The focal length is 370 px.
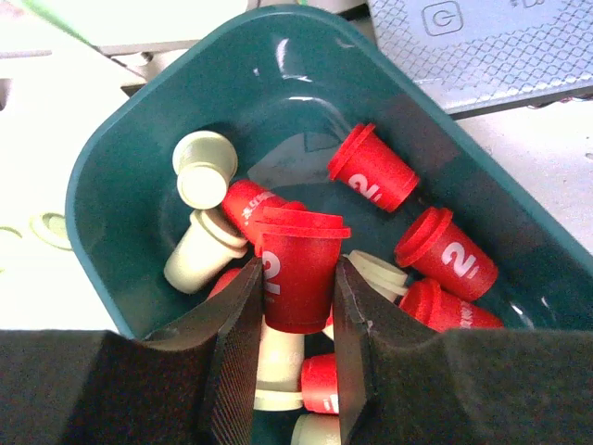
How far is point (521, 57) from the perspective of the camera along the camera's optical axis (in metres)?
0.165

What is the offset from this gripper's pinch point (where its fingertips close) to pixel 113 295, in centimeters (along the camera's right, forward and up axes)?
(-7.7, 1.1, -1.3)

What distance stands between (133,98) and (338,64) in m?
0.102

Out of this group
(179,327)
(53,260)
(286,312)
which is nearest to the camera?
(179,327)

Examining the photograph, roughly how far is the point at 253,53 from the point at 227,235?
0.097m

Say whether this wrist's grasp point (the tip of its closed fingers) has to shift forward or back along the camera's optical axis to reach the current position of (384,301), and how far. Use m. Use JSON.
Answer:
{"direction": "back", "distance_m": 0.056}

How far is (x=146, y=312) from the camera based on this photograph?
0.171 metres

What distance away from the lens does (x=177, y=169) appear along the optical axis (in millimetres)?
210

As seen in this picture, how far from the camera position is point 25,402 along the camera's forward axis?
30 millimetres

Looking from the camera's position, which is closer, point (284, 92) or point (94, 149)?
point (94, 149)

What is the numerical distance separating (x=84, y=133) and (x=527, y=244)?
0.276 metres

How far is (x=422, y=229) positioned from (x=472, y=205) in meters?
0.024

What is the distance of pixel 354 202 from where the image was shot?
210 millimetres

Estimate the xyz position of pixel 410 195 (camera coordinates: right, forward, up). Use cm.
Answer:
(6.2, 20.4, 1.7)

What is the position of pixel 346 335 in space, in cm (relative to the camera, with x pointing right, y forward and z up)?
(0.9, 7.3, -2.2)

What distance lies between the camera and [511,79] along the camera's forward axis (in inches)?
6.45

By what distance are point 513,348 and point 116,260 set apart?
0.182 meters

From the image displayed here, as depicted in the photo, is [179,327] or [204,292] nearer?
[179,327]

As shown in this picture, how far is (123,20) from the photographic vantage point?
18.8cm

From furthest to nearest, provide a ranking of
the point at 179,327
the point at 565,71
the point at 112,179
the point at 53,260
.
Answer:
the point at 53,260 → the point at 112,179 → the point at 565,71 → the point at 179,327

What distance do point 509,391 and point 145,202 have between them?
21.6 centimetres

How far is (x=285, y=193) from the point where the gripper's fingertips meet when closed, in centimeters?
7.8

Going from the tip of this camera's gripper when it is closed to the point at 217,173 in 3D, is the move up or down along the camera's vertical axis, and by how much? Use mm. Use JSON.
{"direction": "up", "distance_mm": 44}

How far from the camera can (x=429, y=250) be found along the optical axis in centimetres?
17.1

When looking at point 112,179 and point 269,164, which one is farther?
point 269,164

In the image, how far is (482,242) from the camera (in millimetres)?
181

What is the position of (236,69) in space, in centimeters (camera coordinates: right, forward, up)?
(-3.4, 19.5, 8.3)
